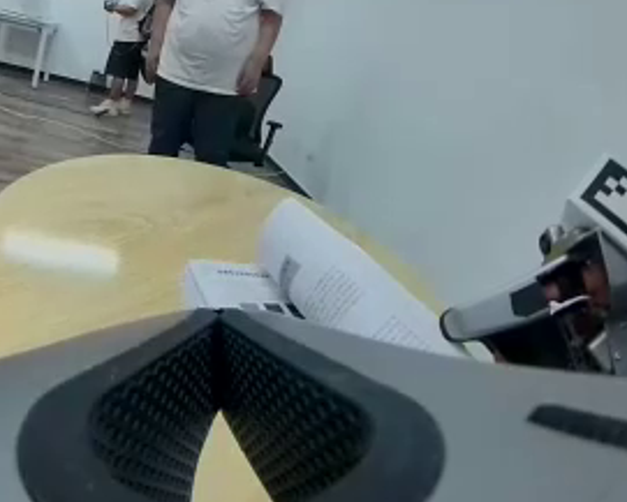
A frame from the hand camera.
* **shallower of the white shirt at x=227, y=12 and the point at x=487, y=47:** white shirt at x=227, y=12
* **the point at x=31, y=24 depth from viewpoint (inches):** 86.4
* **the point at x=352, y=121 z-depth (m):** 2.421
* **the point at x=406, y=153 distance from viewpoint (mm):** 2032
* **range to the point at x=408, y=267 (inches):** 23.4
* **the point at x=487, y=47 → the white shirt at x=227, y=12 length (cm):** 131.3
